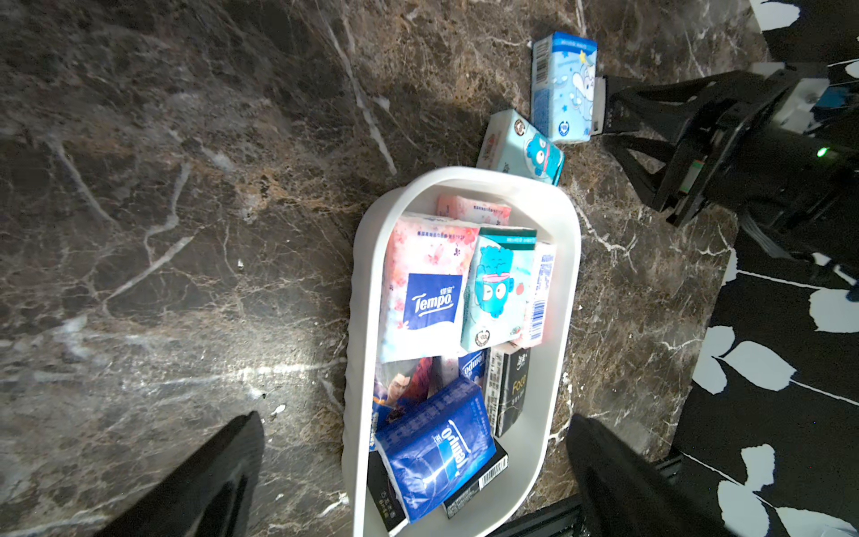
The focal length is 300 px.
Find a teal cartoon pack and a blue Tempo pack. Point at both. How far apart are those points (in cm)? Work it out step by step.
Teal cartoon pack: at (502, 262), depth: about 18.2 cm
Blue Tempo pack: at (436, 444), depth: about 18.5 cm
Gap across the image: about 11.2 cm
Depth gap = 18.5 - 18.2 = 0.3 cm
Straight-line distance = sqrt(gap across the image^2 + depth gap^2) = sqrt(11.2^2 + 0.3^2) = 11.2 cm
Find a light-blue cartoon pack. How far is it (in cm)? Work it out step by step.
Position in the image: (565, 54)
Edges: (531, 86), (593, 89)
Apparent span = sqrt((593 - 531)^2 + (89 - 86)^2) = 62 px
True span: about 5.2 cm
Distance from the camera = focal length * true span / apparent span = 300 * 5.2 / 62 = 25.2 cm
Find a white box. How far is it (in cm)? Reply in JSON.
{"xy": [544, 211], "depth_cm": 21.3}
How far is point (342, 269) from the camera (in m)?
0.199
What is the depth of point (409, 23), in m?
0.191
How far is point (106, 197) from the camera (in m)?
0.136
